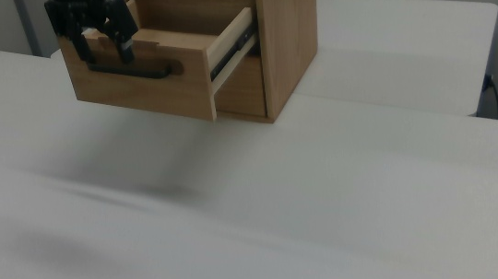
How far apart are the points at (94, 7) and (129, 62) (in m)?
0.10
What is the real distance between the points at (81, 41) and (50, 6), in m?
0.07
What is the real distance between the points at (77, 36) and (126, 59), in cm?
10.0
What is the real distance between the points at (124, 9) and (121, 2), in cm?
1.2
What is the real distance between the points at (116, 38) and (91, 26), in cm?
4.6
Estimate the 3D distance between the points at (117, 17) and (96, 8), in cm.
3.8
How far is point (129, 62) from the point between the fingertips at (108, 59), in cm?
4.9
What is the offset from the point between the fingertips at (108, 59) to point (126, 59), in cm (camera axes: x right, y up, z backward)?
3.5, -0.3, 3.6
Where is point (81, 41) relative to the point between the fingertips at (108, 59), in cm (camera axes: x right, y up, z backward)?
-4.4, 2.8, -0.9
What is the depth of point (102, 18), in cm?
81.1
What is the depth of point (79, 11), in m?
0.81
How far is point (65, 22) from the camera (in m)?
0.88
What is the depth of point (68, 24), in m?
0.84
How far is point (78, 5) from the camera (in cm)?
80.7
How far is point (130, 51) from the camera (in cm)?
82.7
